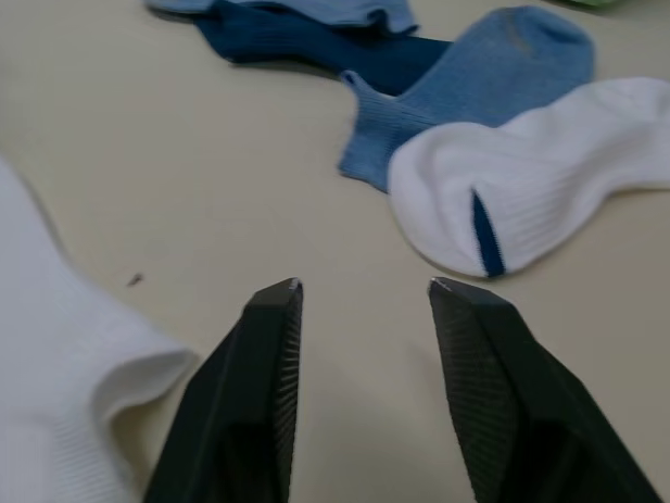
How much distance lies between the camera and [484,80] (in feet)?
0.790

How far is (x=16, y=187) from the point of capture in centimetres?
18.6

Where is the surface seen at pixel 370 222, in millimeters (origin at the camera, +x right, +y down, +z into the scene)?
(16, -13, 188)

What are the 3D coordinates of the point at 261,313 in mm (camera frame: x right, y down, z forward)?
(-13, 11, 74)

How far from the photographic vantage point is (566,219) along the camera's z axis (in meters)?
0.188

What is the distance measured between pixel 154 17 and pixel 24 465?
0.295 m

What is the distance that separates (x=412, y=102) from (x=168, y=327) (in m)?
0.171

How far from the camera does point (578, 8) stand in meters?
0.337

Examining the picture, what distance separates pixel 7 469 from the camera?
0.373 ft

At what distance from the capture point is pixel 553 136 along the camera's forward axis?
0.226m

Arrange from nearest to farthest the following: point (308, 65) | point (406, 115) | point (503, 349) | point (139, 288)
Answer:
point (503, 349), point (139, 288), point (406, 115), point (308, 65)

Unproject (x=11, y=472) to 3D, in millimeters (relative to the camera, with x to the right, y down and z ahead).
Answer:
(-87, 59, 113)

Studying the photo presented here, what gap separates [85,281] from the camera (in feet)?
0.515

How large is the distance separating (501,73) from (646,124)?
0.278 ft

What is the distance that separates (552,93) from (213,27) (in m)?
0.221

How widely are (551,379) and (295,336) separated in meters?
0.045

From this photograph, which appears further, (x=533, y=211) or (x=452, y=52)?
(x=452, y=52)

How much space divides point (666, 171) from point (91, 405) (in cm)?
26.8

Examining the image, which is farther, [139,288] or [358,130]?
[358,130]

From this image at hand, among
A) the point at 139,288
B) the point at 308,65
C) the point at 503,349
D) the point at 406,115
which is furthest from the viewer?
the point at 308,65

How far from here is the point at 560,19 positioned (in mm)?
280

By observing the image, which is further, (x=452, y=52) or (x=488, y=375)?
(x=452, y=52)

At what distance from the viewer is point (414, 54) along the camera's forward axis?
0.860 feet
